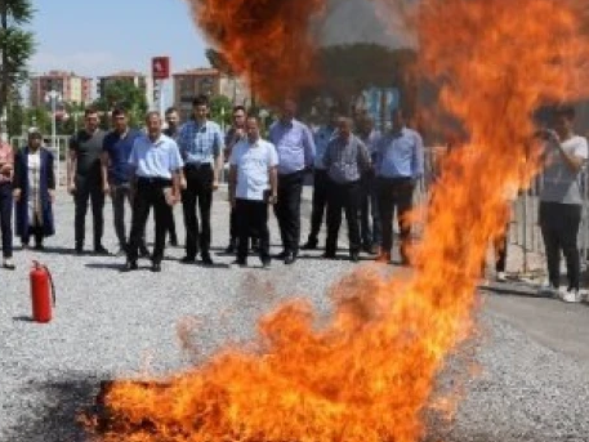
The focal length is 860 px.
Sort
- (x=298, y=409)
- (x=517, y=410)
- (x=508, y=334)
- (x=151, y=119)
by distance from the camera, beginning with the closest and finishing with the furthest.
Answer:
1. (x=298, y=409)
2. (x=517, y=410)
3. (x=508, y=334)
4. (x=151, y=119)

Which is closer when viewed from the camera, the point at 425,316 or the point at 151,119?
the point at 425,316

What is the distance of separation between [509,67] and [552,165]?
3942mm

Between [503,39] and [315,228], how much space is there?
6.24 m

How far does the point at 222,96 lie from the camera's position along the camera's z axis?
1574 inches

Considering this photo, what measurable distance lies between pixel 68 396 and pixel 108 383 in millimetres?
409

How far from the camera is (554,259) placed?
35.5ft

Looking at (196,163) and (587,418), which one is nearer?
(587,418)

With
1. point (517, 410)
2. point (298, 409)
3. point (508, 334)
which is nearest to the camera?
point (298, 409)

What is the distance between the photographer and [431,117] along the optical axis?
8.21 meters

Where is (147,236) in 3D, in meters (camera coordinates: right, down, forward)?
(-2.47, 0.27, 14.36)

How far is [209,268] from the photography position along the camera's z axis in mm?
11343

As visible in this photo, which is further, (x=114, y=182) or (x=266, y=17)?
(x=114, y=182)

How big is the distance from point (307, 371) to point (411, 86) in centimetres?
379

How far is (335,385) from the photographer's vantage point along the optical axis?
17.7ft

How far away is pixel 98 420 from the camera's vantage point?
5.33 m

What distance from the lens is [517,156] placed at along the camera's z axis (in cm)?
712

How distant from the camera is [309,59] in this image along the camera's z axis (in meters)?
6.89

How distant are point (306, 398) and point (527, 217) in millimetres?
7724

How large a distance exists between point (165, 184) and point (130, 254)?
1.02 m

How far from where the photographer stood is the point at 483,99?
6.95m

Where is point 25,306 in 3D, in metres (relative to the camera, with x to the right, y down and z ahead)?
(-2.84, 0.91, 8.83)

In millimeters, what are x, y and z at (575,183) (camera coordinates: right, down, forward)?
(3126, -438, 10452)
